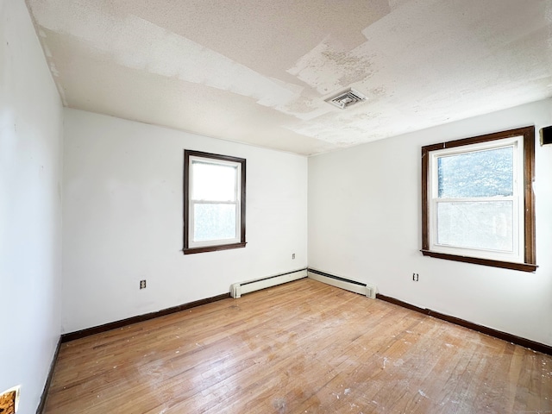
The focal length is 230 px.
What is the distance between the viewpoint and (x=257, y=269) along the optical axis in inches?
156

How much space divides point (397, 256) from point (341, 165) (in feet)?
5.78

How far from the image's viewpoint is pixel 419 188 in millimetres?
3117

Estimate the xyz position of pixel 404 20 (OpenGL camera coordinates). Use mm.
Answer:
(718, 1047, -1285)

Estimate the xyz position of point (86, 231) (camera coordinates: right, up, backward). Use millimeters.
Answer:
(-2058, -267, -2492)

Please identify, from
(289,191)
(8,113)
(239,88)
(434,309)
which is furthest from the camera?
(289,191)

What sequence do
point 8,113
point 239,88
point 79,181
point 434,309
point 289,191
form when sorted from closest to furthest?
1. point 8,113
2. point 239,88
3. point 79,181
4. point 434,309
5. point 289,191

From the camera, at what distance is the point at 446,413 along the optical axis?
5.11 ft

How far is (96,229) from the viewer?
254cm

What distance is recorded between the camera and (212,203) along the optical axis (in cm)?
346

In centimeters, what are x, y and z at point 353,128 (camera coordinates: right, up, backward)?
(102, 104, -302)

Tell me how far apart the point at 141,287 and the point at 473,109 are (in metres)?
4.30

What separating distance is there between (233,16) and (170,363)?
8.78 ft

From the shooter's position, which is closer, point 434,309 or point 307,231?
point 434,309

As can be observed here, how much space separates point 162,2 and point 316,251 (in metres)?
4.15

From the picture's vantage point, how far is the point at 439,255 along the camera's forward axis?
115 inches

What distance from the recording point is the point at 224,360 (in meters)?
2.11

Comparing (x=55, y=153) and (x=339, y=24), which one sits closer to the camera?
(x=339, y=24)

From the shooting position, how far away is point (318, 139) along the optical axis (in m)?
3.51

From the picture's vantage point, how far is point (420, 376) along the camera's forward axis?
1.91m

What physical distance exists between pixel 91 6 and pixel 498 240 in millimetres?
3951

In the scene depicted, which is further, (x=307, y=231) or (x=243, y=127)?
(x=307, y=231)

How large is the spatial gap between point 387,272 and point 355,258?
1.81 ft
